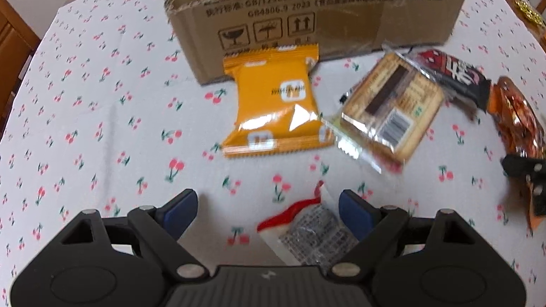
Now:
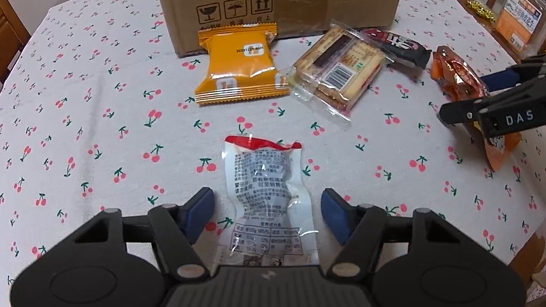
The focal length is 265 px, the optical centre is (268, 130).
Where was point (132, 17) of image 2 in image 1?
[146, 24]
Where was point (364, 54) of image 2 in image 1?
[423, 94]
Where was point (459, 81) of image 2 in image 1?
[516, 121]
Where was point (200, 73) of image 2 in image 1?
[227, 110]
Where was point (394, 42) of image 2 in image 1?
[454, 73]
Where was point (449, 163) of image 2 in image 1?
[496, 225]
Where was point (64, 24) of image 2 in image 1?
[73, 30]
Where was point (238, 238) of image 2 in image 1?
out of view
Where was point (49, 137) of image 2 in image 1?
[62, 181]
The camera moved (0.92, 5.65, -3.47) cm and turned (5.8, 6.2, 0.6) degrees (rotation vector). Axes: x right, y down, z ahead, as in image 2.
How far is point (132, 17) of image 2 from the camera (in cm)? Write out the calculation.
Match in image 1: (146, 24)
Lens distortion: too large to triangulate
Estimated depth ≈ 29.9 cm
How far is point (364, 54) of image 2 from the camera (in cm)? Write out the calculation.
Match in image 1: (423, 94)
Lens distortion: too large to triangulate
Estimated depth ≈ 21.3 cm
